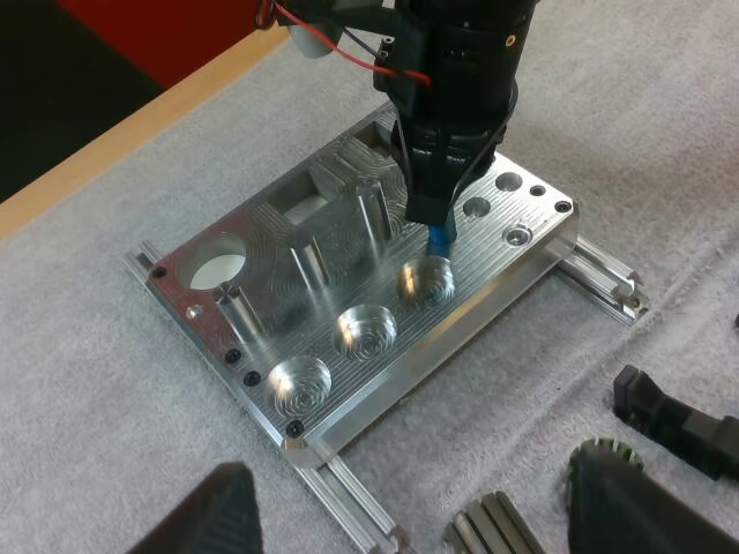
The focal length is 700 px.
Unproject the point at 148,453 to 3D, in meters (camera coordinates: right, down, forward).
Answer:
(-0.150, 0.104, 0.451)

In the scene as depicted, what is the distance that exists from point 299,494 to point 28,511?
17.3cm

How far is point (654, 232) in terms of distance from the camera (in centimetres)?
49.0

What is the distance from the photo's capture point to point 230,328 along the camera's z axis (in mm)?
430

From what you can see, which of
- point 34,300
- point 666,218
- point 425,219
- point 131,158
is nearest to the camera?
point 425,219

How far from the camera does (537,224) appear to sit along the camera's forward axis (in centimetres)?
44.1

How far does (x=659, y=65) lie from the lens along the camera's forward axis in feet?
1.929

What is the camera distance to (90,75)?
0.924m

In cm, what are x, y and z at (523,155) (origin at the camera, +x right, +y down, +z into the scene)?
(10.9, -10.5, 55.0)

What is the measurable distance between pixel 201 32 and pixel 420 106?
0.775m

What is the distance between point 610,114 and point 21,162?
0.738 meters

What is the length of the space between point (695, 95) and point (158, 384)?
46.3cm

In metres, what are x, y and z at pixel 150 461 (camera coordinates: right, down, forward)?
(-0.147, 0.108, 0.447)

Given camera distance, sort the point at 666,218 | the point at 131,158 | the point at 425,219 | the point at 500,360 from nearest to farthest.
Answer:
the point at 425,219, the point at 500,360, the point at 666,218, the point at 131,158

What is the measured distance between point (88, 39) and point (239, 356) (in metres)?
0.661

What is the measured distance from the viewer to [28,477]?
45.4 cm

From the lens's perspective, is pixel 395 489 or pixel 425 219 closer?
pixel 425 219

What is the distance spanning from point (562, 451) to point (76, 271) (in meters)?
0.387

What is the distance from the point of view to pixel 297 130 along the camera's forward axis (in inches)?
23.94

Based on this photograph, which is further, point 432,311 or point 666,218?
point 666,218

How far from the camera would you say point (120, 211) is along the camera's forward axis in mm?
584

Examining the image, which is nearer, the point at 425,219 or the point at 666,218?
the point at 425,219

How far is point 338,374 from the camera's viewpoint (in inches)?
15.86
